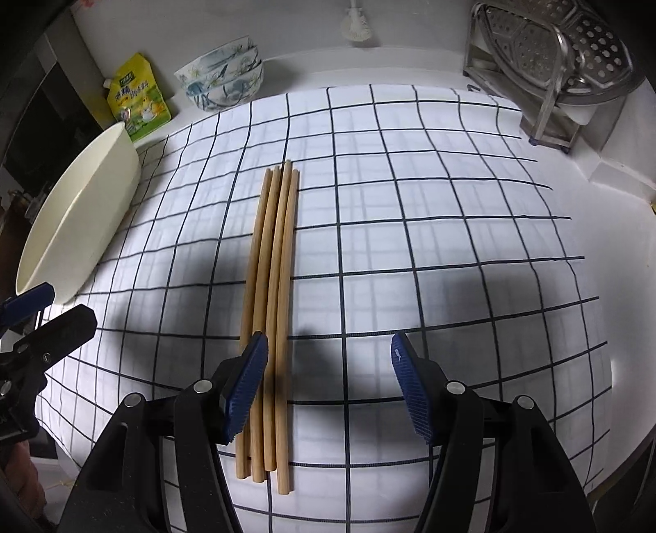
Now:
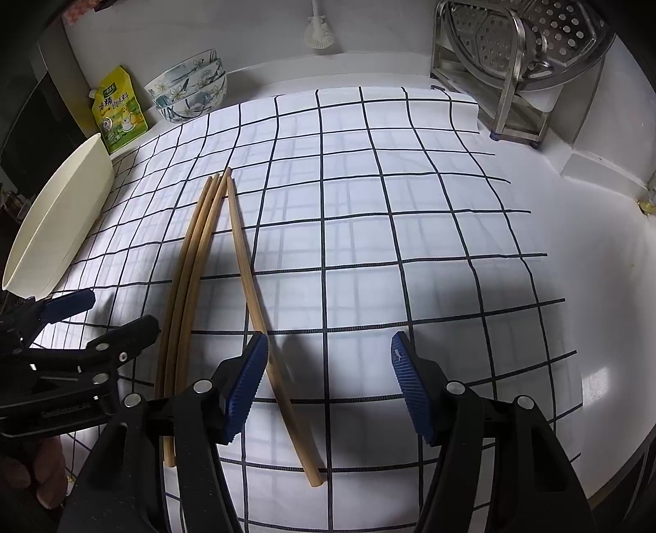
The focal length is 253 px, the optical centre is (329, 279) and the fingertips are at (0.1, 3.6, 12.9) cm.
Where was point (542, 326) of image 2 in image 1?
[546, 330]
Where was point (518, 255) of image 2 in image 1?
[526, 260]
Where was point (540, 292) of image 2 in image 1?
[547, 297]
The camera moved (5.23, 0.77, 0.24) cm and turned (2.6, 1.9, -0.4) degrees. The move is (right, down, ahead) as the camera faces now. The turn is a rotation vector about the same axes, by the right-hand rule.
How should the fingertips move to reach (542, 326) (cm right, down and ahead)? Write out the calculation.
Same point in image 1: (546, 330)
Lens distortion: too large to triangulate
Depth by eye: about 11.8 cm
Right of the camera: about 13.8 cm
Down from the camera: about 3.0 cm
From the fingertips = (right, down, depth) - fingertips = (13.8, 3.0, 11.8) - (0.1, 3.6, 12.9) = (13.7, -0.6, -1.1) cm
Is that point where the fingertips would close? no
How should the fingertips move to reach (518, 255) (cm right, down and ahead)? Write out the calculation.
Same point in image 1: (526, 260)
Lens distortion: too large to triangulate
Depth by eye: about 14.2 cm
Right of the camera: about 13.4 cm
Down from the camera: about -1.7 cm
From the fingertips = (right, down, depth) - fingertips = (13.4, -1.7, 14.2) - (0.1, 3.6, 12.9) = (13.3, -5.3, 1.3) cm
Is that point where the fingertips would close? no
